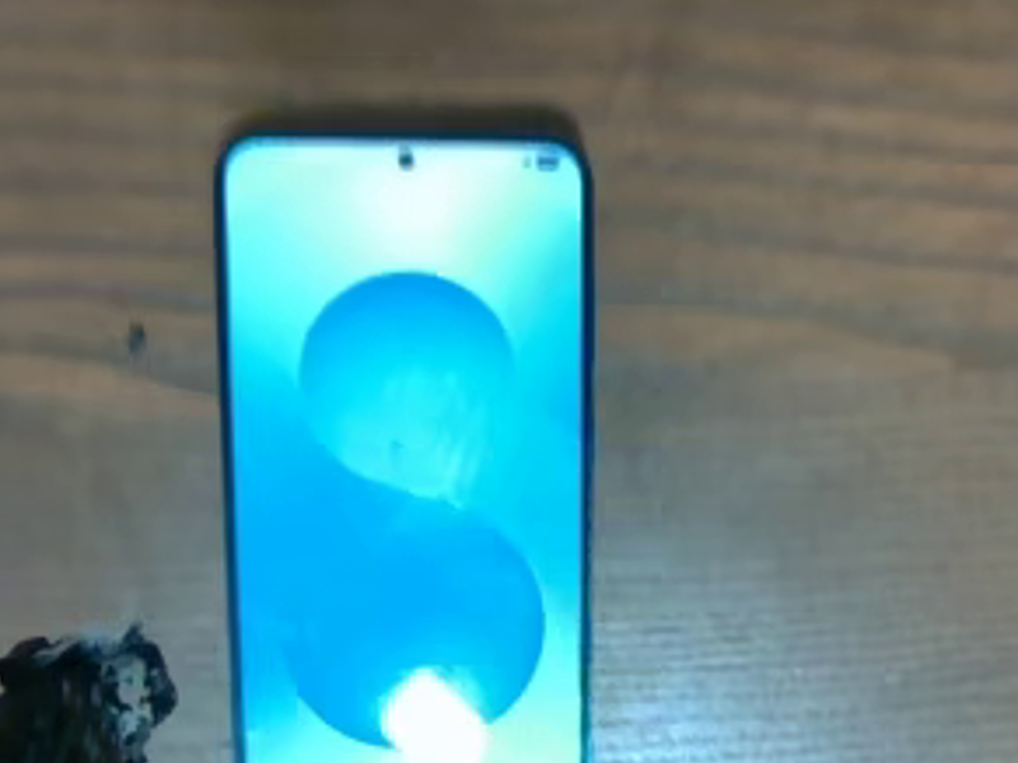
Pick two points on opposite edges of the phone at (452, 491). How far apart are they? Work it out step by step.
Real span ≈ 7.4 cm
Endpoints: (229, 491), (585, 491)
Span in the image = 585 - 229 = 356 px
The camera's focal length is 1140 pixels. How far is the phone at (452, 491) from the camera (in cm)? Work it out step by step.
Depth = focal length * real span / span in the image = 1140 * 7.4 / 356 = 23.7 cm
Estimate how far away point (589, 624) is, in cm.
24.9
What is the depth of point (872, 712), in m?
0.271
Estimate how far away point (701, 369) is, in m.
0.255
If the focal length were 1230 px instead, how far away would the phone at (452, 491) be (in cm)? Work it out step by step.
Depth = focal length * real span / span in the image = 1230 * 7.4 / 356 = 25.6 cm
